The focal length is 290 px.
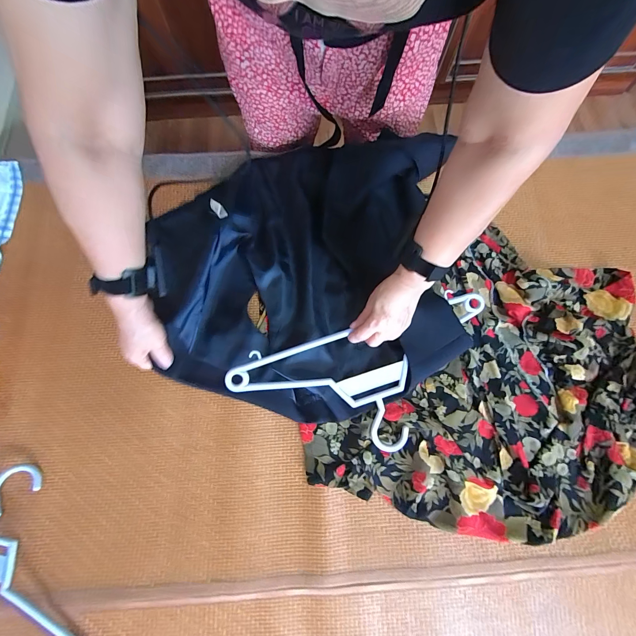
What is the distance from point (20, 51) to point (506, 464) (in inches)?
27.70

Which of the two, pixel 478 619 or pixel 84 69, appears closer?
pixel 84 69

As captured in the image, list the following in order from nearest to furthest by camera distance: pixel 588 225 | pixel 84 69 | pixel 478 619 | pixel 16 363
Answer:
pixel 84 69 → pixel 478 619 → pixel 16 363 → pixel 588 225

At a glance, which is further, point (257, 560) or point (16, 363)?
point (16, 363)

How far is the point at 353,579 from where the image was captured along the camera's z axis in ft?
1.354

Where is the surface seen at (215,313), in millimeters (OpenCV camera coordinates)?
(-181, -7, 510)

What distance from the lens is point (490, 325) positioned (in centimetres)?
49.9

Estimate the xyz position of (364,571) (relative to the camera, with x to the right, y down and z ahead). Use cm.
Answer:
(6.6, 36.4, 41.5)

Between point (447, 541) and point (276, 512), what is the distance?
0.255 m

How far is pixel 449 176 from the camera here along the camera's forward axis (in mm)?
326

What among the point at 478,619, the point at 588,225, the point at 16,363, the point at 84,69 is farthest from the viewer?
the point at 588,225

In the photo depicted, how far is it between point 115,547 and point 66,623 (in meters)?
0.094

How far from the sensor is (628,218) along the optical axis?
0.565m

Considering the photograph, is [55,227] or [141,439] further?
[55,227]

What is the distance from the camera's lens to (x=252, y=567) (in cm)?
41.3

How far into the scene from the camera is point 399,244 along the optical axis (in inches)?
20.61

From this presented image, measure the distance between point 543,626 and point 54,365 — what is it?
841 millimetres

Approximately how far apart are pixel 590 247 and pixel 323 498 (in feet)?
2.156

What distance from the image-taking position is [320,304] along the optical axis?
0.500 metres

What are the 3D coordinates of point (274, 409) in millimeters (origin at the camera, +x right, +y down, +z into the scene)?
(-69, 147, 467)

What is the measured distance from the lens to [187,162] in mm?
575

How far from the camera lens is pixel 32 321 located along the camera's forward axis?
0.503m

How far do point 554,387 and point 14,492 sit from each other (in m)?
0.852
